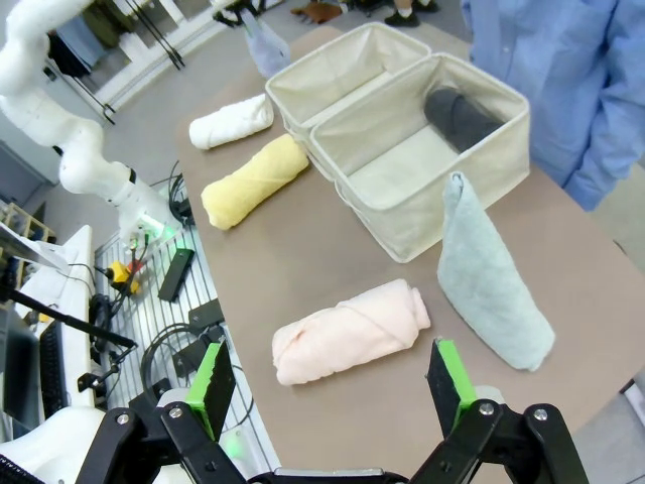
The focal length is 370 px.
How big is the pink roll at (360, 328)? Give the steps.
Physical span: about 21.2 cm
Opposite edges: (273, 362), (423, 305)
Span in pixels = sqrt((423 - 273)^2 + (362 - 305)^2) = 160 px
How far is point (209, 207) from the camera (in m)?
0.673
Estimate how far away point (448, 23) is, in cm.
221.5
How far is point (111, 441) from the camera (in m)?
0.077
